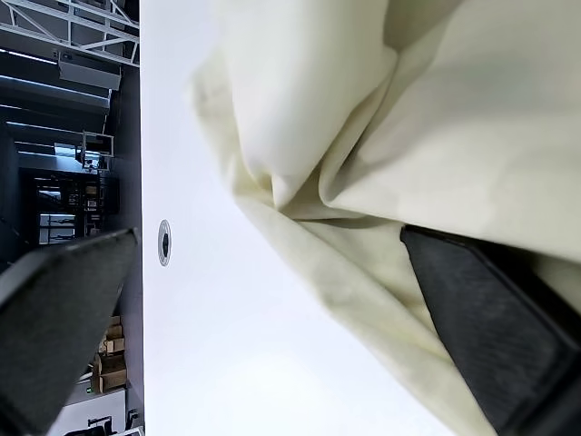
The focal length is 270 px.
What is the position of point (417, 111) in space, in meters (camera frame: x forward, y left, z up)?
(0.081, -0.038, 0.035)

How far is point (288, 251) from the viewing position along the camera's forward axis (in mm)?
120

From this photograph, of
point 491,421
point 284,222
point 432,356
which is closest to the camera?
point 491,421

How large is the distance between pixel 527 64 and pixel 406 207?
1.67 inches

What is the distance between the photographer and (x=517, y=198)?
6.5cm

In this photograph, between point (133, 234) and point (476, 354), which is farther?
point (133, 234)

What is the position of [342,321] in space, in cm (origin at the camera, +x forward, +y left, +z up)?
(10.3, -2.0, -3.4)

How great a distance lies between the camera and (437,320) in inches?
2.82

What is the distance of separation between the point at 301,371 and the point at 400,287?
7.8cm

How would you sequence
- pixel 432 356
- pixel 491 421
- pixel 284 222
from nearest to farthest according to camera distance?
pixel 491 421
pixel 432 356
pixel 284 222

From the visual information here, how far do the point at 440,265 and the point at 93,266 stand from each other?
88 mm

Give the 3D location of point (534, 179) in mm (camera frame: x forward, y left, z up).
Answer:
(63, -56, 12)

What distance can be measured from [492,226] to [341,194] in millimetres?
48

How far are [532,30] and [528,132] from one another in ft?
0.08

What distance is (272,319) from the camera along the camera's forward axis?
164mm

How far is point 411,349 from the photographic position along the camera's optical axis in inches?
3.41

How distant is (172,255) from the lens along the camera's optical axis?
362 millimetres

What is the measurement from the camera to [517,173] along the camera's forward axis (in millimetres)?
65

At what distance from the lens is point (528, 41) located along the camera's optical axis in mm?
64

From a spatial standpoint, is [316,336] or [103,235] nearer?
[103,235]

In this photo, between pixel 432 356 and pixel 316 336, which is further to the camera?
pixel 316 336

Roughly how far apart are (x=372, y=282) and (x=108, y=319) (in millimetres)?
82

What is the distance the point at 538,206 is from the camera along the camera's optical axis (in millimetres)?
62
